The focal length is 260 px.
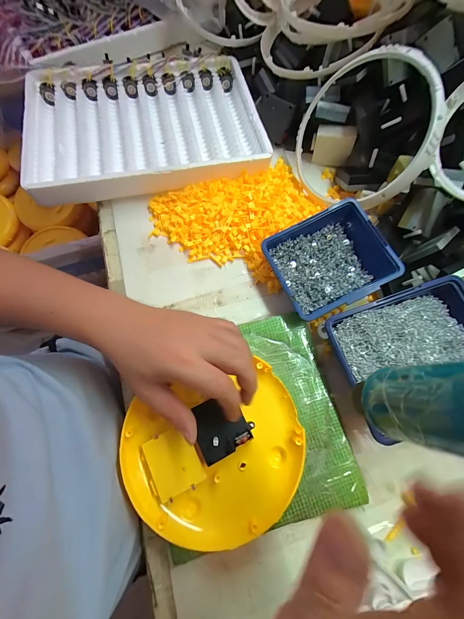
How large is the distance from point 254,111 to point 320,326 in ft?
1.142

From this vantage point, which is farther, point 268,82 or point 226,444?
point 268,82

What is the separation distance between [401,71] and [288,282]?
32.4 cm

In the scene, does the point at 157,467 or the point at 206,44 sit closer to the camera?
the point at 157,467

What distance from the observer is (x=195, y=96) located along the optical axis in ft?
1.522

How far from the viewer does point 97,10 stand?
0.461 meters

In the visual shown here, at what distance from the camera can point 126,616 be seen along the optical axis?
81.6 centimetres

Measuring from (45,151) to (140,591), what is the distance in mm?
1270

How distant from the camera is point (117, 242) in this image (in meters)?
0.372

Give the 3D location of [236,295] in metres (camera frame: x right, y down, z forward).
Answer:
(0.007, -0.020, 0.356)

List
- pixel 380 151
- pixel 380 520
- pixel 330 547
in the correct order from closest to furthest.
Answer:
1. pixel 330 547
2. pixel 380 520
3. pixel 380 151

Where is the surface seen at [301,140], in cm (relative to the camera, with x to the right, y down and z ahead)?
(10.5, -25.7, 38.7)

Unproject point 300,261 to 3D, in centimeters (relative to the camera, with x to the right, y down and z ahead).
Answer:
(9.2, -6.5, 34.4)

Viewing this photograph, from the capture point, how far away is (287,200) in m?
0.374

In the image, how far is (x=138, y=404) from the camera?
277mm

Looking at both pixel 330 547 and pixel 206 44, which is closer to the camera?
pixel 330 547

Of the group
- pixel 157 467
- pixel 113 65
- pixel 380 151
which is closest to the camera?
pixel 157 467

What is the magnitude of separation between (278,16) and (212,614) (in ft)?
2.570

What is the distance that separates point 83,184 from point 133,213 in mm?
70

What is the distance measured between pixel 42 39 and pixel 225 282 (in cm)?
53.4

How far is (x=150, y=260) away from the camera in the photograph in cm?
36.4

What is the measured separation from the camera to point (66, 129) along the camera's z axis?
412mm

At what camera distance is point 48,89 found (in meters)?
0.412
